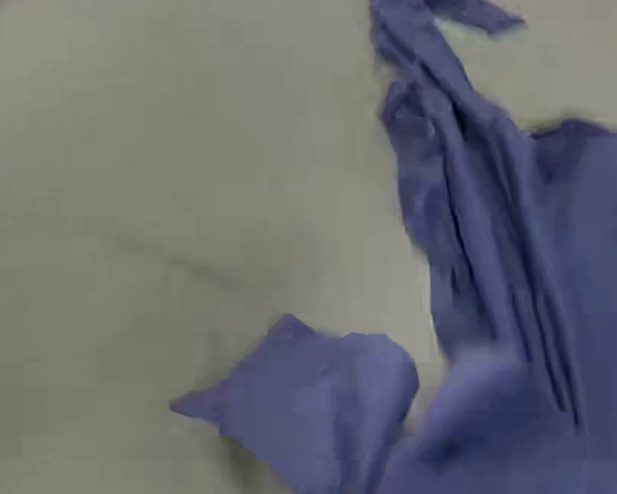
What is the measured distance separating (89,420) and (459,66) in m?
0.413

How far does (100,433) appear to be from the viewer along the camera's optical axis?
0.213m

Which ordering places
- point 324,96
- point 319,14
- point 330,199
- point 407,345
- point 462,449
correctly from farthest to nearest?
point 319,14 > point 324,96 > point 330,199 > point 407,345 > point 462,449

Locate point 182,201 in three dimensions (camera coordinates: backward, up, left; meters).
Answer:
(-0.305, 0.034, 0.090)

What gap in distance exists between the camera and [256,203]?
29.9 centimetres

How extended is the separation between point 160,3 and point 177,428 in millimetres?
558

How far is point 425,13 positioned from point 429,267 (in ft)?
1.084

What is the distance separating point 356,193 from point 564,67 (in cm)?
31.4

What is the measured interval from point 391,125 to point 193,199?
16.3cm

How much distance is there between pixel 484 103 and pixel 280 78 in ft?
0.596

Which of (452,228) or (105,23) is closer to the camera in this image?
(452,228)

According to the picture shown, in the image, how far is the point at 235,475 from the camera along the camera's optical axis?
0.657 ft

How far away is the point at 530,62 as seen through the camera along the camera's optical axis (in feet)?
1.337

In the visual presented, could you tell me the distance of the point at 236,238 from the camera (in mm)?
282

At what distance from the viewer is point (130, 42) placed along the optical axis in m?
0.466

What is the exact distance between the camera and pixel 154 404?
222 millimetres

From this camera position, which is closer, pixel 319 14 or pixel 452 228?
pixel 452 228

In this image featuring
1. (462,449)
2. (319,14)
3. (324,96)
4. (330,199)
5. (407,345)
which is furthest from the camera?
(319,14)

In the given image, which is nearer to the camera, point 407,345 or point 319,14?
point 407,345

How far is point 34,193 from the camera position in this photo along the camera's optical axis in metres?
0.327

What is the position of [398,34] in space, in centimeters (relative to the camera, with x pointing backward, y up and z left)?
(-40.2, 21.5, -8.7)

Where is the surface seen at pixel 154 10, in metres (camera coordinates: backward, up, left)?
(-0.519, 0.326, 0.205)

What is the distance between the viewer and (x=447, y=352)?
24.3 centimetres
